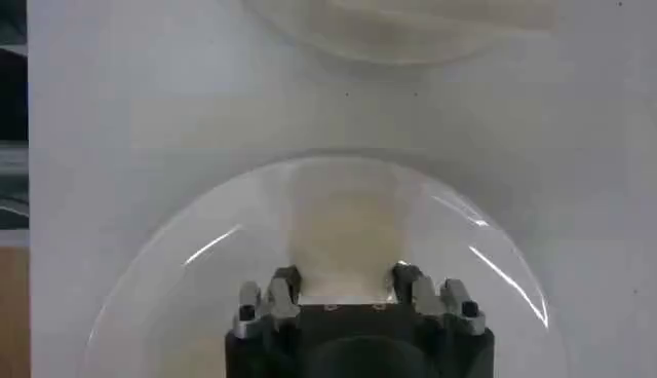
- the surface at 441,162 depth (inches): 10
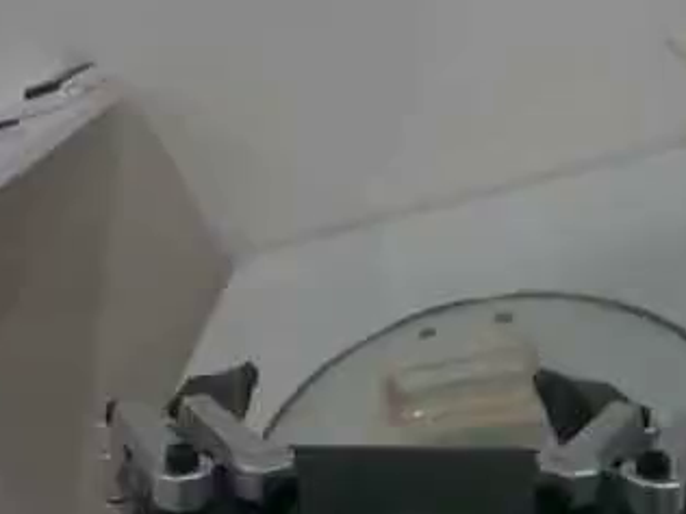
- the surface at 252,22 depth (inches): 26
